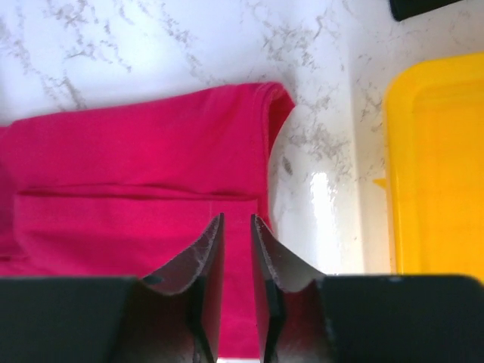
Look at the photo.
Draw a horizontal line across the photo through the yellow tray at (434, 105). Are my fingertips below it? Yes.
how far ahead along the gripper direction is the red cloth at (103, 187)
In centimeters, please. Something like 6.9 centimeters.
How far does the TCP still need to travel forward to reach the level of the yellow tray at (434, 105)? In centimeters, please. The yellow tray at (434, 105): 7.9 centimeters.
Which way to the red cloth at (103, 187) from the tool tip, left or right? From what I can see, left.
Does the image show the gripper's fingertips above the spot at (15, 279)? Yes.
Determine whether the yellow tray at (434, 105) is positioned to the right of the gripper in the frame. yes
